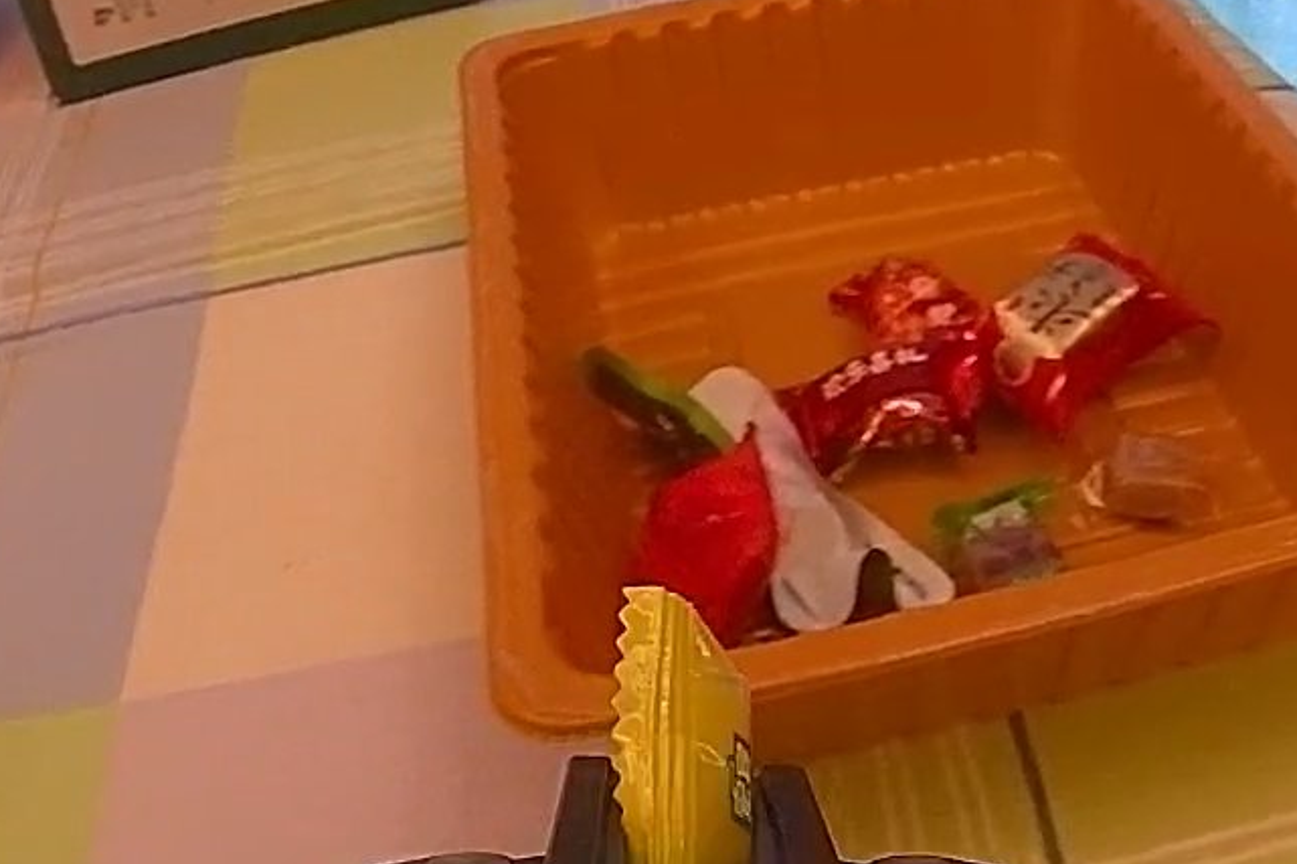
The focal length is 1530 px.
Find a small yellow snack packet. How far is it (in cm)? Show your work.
Position in the image: (680, 741)
Edges: (613, 752), (747, 745)
Apparent size = √((747 - 613)² + (752 - 745)²) = 134 px
True size ≈ 1.1 cm
Distance = focal length × true size / apparent size = 1530 × 1.1 / 134 = 12.6 cm
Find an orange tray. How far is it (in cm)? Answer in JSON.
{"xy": [668, 175], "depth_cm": 47.8}
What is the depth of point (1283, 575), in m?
0.29
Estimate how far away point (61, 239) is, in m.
0.54
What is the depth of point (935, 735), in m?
0.33
